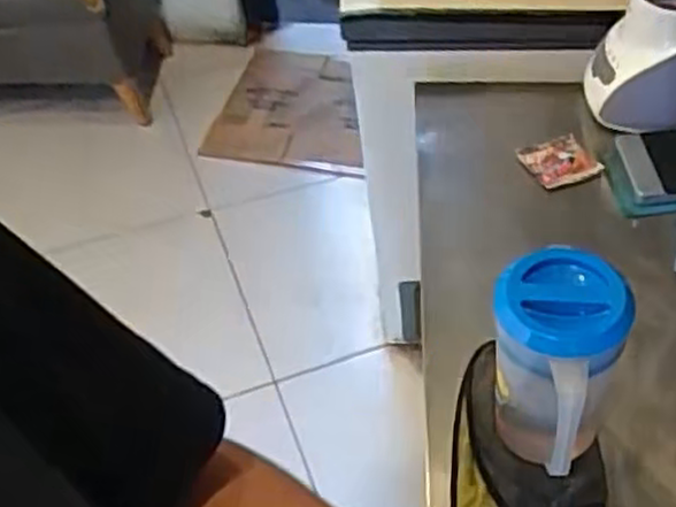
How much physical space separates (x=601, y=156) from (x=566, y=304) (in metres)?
0.496

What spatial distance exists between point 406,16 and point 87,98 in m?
1.209

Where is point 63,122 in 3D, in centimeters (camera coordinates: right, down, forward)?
(-63.4, -30.6, 229.1)

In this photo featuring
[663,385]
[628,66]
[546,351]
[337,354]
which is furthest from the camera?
[337,354]

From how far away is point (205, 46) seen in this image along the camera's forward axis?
2661 millimetres

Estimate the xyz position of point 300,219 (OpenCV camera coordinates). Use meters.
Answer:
(-0.076, -0.081, 2.144)

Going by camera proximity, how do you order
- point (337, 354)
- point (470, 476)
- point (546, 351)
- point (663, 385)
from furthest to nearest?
point (337, 354), point (663, 385), point (470, 476), point (546, 351)

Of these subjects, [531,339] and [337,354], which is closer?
[531,339]

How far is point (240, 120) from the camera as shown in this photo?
7.894 feet

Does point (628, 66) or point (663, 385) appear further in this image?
point (628, 66)

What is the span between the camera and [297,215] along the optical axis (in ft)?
7.058

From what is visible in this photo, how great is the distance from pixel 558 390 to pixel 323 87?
1.882 metres

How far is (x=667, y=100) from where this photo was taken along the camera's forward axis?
1089 mm

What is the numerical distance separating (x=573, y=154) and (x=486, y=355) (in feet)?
1.255

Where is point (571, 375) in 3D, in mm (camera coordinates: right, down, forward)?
(202, 105, 670)

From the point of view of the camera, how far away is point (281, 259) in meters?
2.160

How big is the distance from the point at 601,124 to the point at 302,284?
3.625 feet

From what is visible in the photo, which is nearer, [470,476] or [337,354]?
[470,476]

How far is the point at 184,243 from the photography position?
222.0cm

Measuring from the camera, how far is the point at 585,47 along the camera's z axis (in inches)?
50.45

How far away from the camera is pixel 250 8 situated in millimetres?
2745

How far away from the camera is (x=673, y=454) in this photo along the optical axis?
799 millimetres

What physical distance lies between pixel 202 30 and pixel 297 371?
1199 millimetres
